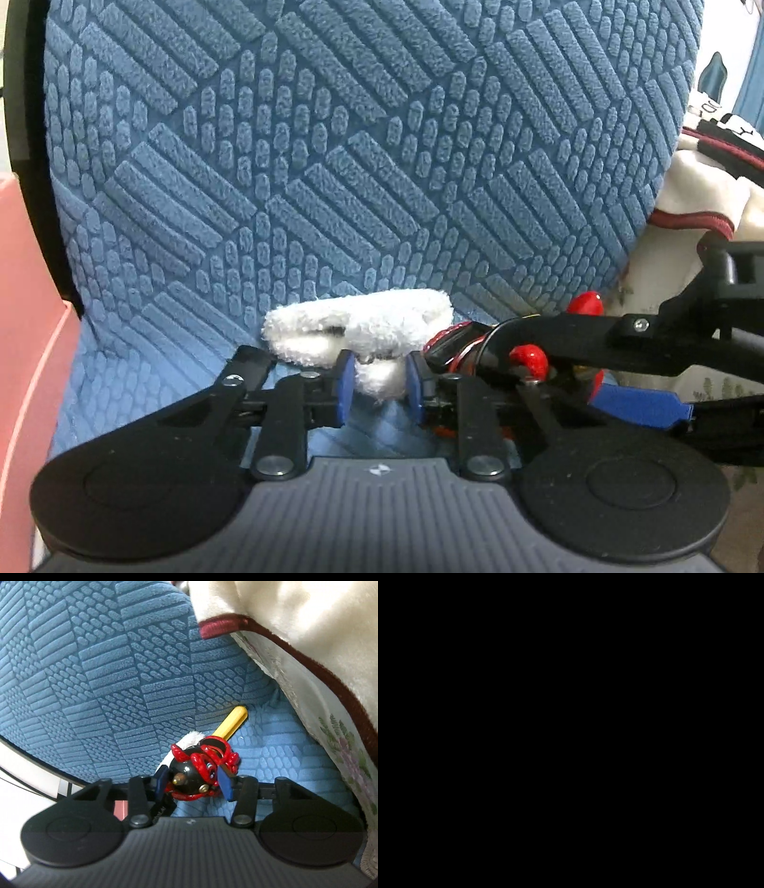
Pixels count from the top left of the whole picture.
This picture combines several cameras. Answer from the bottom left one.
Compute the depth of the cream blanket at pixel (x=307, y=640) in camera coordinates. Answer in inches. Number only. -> 2.1
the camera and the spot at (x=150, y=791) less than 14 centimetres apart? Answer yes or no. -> yes
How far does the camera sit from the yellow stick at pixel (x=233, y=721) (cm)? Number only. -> 21.1
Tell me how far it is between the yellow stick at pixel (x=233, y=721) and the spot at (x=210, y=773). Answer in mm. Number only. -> 91
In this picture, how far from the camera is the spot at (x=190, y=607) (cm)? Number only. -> 12.9
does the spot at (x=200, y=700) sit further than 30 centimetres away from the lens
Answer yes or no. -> no
